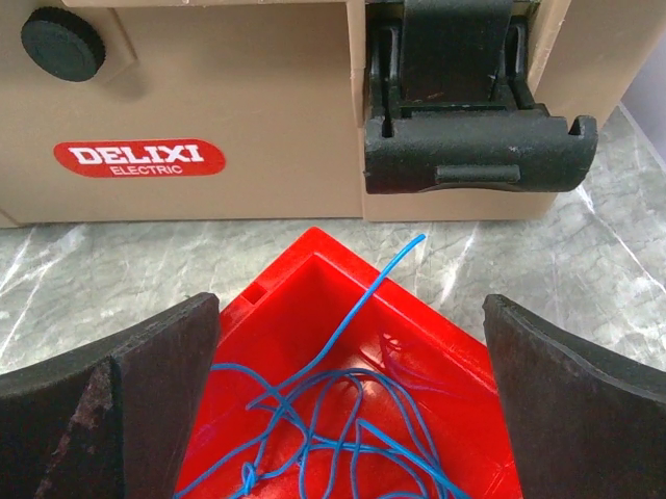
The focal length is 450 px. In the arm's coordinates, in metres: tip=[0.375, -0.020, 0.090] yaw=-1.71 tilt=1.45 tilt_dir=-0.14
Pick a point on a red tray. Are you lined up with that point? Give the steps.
Red tray: at (402, 342)
Going straight down, the gripper lands at: (351, 323)
Offset right in the picture ≈ 0.019 m
Offset up in the picture ≈ -0.003 m
Picture right, in the arm's axes = (cos(yaw), sin(yaw)) = (cos(-1.71), sin(-1.71)) = (-0.139, -0.990)
Picture up, in the arm's axes = (-sin(yaw), cos(yaw)) = (0.990, -0.139)
Move = offset right × picture right + offset up × picture up = 0.019 × (-0.139, -0.990) + (-0.003) × (0.990, -0.139) = (-0.006, -0.018) m
Goal = tip + move = (0.375, -0.020) + (-0.006, -0.018) = (0.369, -0.038) m
Distance to move = √((-0.006)² + (-0.018)²) = 0.019 m
Lined up (within 0.02 m)? 0.019 < 0.02, so yes
